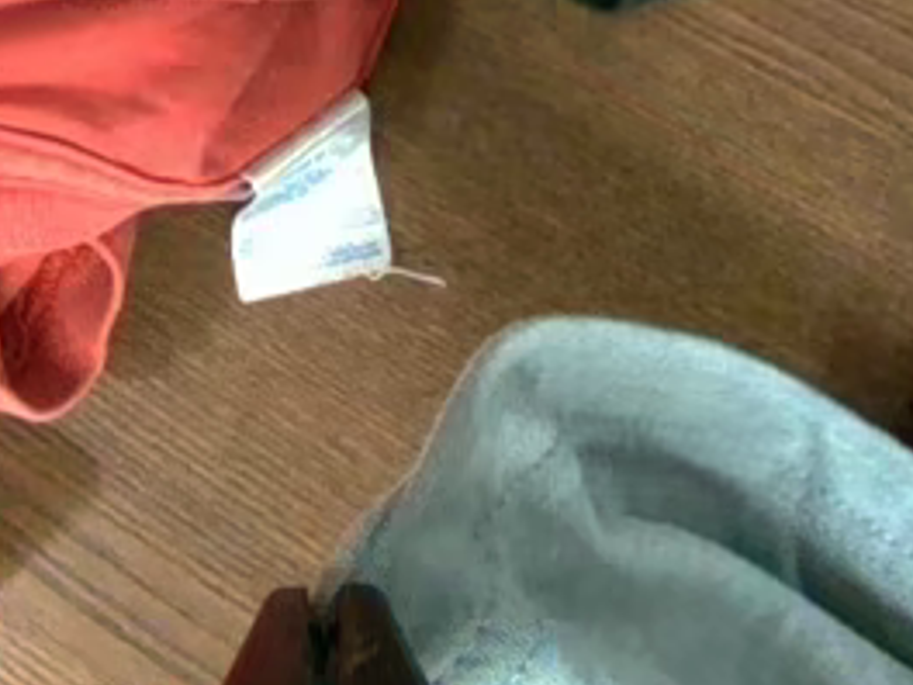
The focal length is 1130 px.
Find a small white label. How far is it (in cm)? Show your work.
Location: (309, 223)
Opposite edges: (245, 205), (375, 185)
Apparent size = sqrt((375 - 245)**2 + (205 - 185)**2) = 132 px
Actual size ~ 2.7 cm
Depth = focal length * actual size / apparent size = 1130 * 2.7 / 132 = 23.1 cm
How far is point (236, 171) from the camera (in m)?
0.20
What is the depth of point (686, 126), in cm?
21.8
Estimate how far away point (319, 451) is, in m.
0.23
